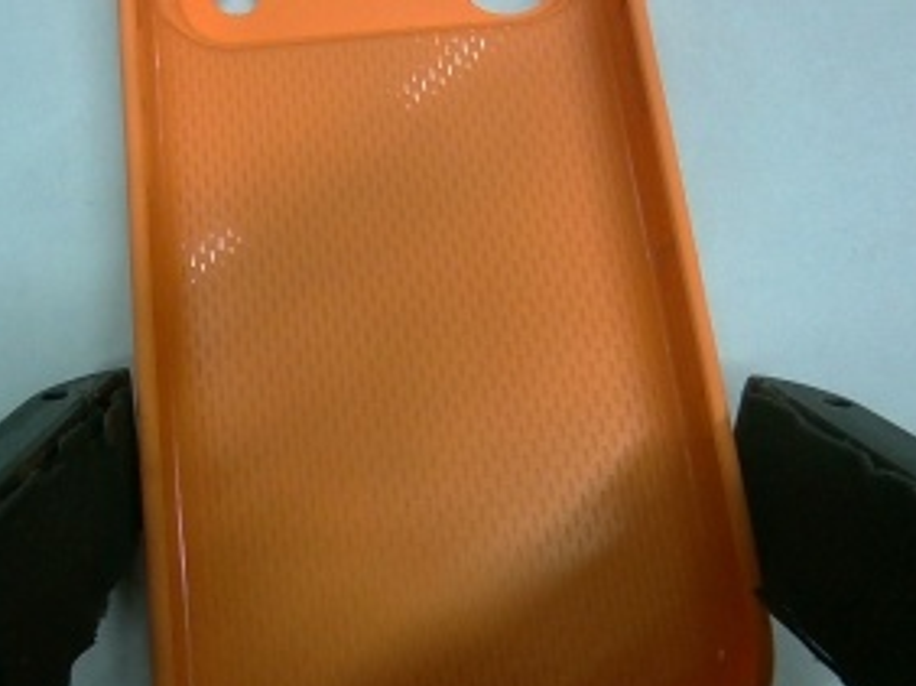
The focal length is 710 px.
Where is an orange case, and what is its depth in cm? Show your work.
Location: (449, 557)
Edge pixels: (142, 398), (716, 371)
Size in pixels = sqrt((716 - 142)**2 + (398 - 371)**2) = 575 px
Actual size ~ 7.0 cm
Distance from the camera = focal length * actual size / size in pixels = 710 * 7.0 / 575 = 8.6 cm
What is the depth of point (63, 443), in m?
0.072
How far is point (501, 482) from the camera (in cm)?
8.9
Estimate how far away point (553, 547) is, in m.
0.087
